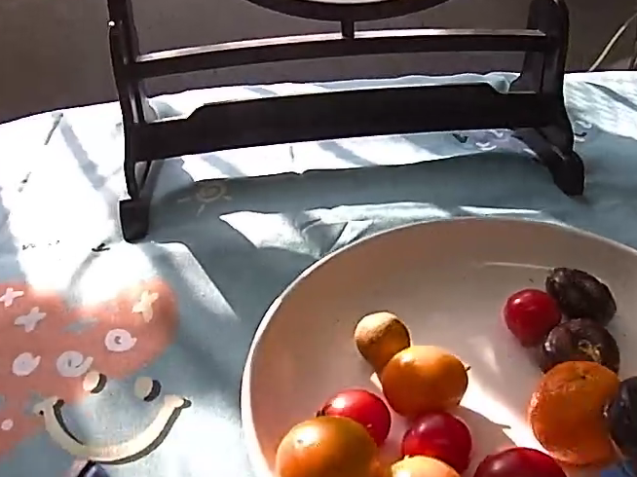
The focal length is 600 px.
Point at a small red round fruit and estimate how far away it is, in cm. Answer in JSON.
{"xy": [440, 438], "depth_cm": 23.4}
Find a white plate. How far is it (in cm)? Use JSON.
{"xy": [446, 275], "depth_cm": 34.7}
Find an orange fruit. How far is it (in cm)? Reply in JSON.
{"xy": [571, 398], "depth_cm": 23.8}
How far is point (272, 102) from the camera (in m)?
0.455
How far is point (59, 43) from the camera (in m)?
0.920
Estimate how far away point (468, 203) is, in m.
0.430
